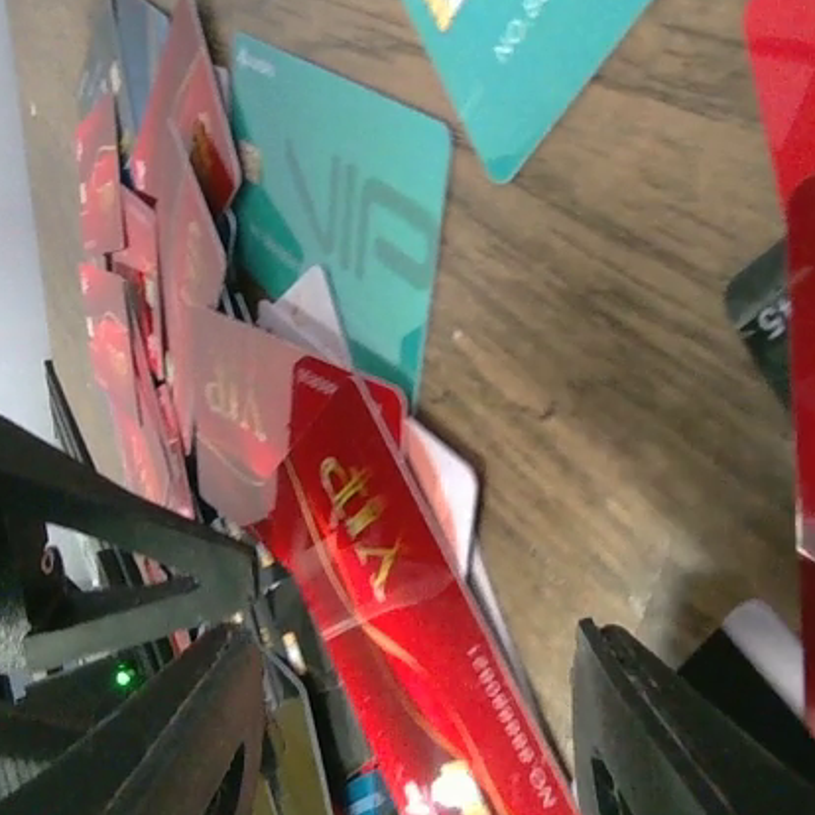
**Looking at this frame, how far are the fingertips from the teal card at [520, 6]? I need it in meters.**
0.083

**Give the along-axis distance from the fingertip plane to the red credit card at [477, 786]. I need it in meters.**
0.022

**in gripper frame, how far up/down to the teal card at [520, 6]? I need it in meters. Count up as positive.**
0.075

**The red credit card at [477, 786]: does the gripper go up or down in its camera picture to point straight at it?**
down

